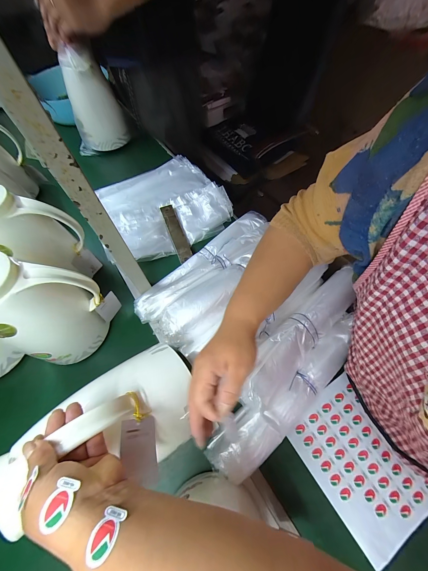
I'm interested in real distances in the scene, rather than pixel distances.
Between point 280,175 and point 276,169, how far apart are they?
0.041 metres

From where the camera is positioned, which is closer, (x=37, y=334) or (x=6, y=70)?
(x=6, y=70)

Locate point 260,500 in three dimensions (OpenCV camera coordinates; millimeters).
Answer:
(77, 356, 369)

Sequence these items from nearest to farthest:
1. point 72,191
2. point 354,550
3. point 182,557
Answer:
point 182,557, point 72,191, point 354,550

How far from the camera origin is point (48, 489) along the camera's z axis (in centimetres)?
17.6

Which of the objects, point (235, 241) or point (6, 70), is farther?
point (235, 241)

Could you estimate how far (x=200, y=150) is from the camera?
1169 millimetres

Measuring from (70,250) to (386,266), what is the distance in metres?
0.599

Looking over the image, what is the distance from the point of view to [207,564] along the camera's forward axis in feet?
0.475

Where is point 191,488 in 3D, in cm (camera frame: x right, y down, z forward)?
(-3.4, 30.9, 33.9)

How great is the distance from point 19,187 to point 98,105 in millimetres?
391

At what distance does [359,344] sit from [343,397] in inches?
7.90

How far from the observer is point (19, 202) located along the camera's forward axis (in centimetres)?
41.2

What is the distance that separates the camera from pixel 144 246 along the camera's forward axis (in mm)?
600

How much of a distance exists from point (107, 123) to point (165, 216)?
443 mm

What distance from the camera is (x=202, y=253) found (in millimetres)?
570

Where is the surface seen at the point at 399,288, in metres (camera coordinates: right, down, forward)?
(0.194, 0.003, 0.233)

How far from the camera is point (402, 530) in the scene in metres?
0.359

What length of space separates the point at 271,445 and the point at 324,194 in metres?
0.411

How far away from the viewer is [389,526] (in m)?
0.362

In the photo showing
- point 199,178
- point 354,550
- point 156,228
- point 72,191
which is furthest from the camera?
point 199,178

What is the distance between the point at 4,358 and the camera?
464 mm

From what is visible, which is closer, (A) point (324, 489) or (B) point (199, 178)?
(A) point (324, 489)
